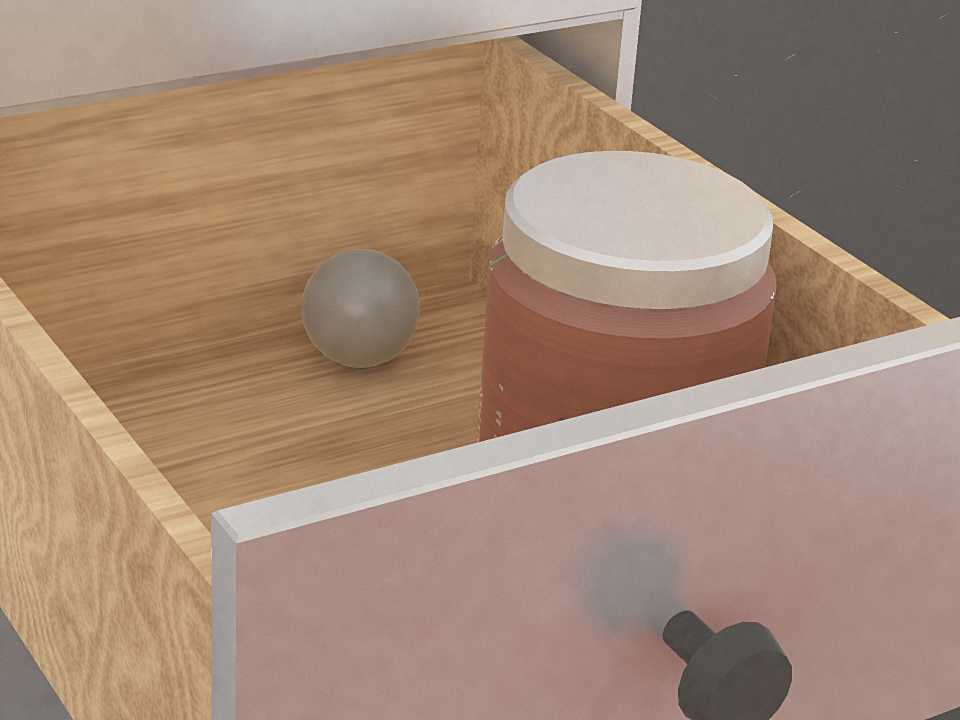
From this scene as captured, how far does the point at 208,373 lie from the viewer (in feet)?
2.36

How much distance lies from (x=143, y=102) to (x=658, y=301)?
0.21m

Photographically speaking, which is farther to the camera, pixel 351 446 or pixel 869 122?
pixel 869 122

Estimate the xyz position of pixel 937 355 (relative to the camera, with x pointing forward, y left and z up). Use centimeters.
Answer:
(51.6, -10.9, 0.1)

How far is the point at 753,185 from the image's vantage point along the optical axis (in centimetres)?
121.6

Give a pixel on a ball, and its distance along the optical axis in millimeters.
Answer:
[360, 308], 705 millimeters

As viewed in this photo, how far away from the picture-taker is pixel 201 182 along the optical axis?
0.71 metres

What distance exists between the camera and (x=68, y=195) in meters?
0.69

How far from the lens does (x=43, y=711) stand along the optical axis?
2.248 ft

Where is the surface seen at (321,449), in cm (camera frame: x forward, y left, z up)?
(68.3, 5.0, -2.8)

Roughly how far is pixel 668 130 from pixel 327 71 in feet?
1.91

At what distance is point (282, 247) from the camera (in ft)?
2.44

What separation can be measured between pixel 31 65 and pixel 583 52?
0.21m

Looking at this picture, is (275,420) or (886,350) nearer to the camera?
(886,350)

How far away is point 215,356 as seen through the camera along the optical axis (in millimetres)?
730

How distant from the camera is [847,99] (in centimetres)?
133.6

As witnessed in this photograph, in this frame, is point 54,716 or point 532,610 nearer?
point 532,610

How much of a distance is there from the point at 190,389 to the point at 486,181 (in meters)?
0.13
